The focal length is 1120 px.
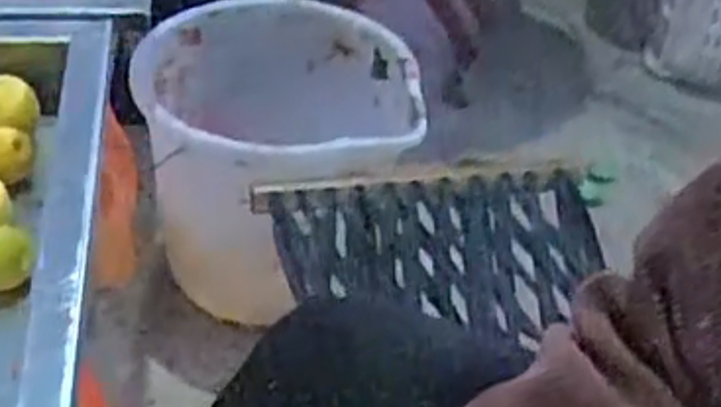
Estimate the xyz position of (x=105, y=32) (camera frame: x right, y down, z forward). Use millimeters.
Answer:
(-167, -112, 727)

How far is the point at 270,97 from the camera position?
1.09 m

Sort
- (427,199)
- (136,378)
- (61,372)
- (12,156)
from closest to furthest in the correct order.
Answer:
(61,372) < (12,156) < (427,199) < (136,378)

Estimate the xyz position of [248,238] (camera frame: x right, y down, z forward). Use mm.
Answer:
(-105, 33, 1049)

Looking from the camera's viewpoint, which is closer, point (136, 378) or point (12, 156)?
point (12, 156)

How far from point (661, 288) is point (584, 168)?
3.277 feet

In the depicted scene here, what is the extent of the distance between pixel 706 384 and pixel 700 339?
0.01m

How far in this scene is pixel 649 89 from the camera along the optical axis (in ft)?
4.72

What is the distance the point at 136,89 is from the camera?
1.06 meters

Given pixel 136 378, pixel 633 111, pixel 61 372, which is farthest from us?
pixel 633 111

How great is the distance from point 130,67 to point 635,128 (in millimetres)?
650

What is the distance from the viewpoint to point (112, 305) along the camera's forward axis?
1.09 meters

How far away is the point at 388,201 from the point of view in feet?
2.97

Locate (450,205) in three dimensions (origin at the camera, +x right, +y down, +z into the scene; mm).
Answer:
(71, 2, 904)

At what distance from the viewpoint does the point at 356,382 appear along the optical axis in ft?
2.63

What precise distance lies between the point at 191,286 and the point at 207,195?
164 mm

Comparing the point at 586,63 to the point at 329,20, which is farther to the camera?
the point at 586,63

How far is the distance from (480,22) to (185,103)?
1.879 ft

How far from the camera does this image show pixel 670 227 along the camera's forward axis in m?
0.39

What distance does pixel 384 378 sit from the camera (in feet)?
2.65

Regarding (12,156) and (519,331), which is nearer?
(12,156)

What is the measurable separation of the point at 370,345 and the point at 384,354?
0.040ft

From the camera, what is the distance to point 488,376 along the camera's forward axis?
2.695 feet
